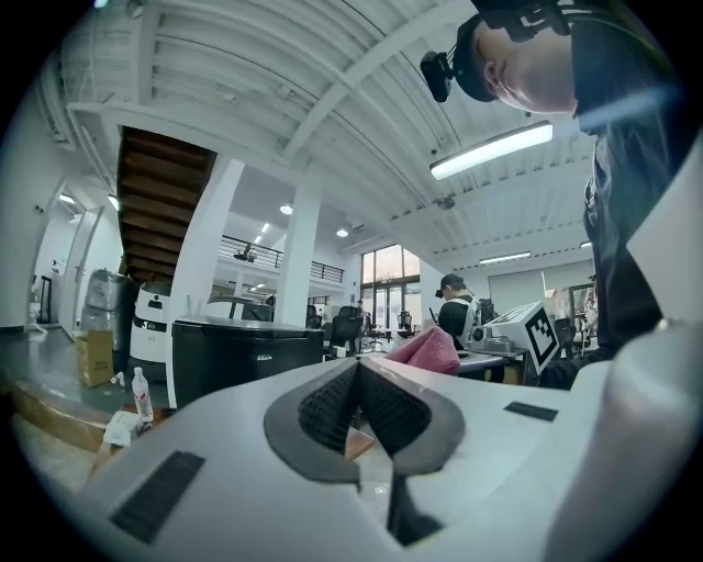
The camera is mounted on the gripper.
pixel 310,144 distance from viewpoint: 1.5m
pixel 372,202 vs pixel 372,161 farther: pixel 372,202
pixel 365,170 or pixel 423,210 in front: pixel 365,170
